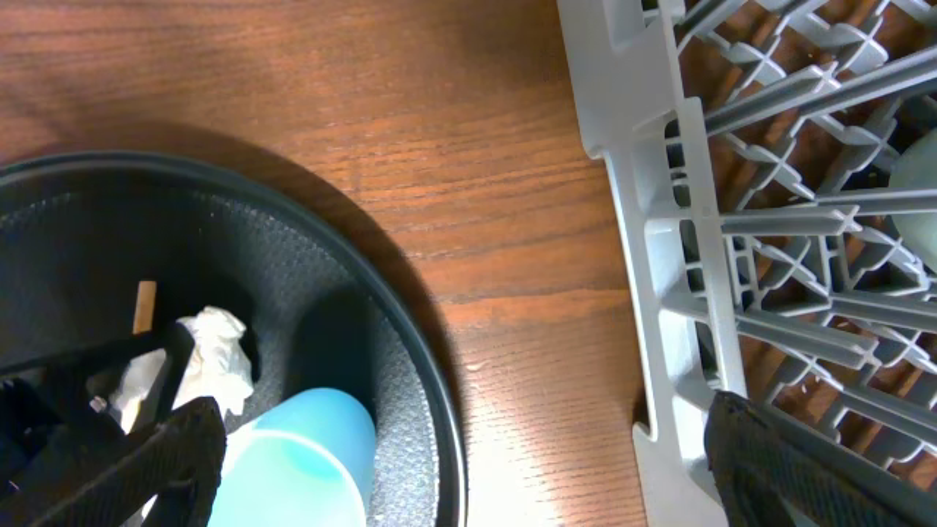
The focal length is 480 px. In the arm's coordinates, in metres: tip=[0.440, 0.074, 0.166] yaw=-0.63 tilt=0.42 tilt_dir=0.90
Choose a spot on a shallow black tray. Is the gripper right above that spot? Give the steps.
Shallow black tray: at (119, 218)
Where the gripper would land: (460, 319)
Gap right in the image ≈ -0.189 m
Gap up in the image ≈ 0.054 m
Image right, in the arm's axes = (cos(yaw), sin(yaw)) = (cos(-0.63), sin(-0.63)) = (0.808, -0.589)
Image up, in the arm's axes = (-sin(yaw), cos(yaw)) = (0.589, 0.808)
Move = gap right * image right + gap up * image up = -0.189 * (0.808, -0.589) + 0.054 * (0.589, 0.808) = (-0.121, 0.155) m
New position = tip + move = (0.440, 0.074) + (-0.121, 0.155) = (0.319, 0.229) m
Distance to move = sqrt((-0.121)^2 + 0.155^2) = 0.197 m
Lined up (within 0.02 m)? 0.197 >= 0.02, so no
